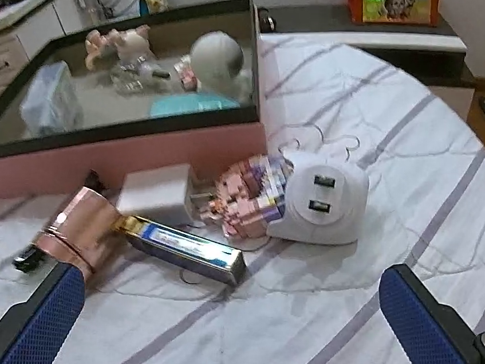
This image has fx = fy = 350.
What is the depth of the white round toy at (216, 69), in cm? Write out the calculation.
True span ≈ 4.0 cm
Edges: (195, 76), (244, 61)
Apparent span = √((244 - 195)² + (76 - 61)²) = 51 px
Distance from the camera = focal length · true span / apparent span = 350 · 4.0 / 51 = 27.5 cm
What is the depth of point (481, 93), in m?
1.337
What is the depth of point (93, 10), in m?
1.326
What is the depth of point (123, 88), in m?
0.376
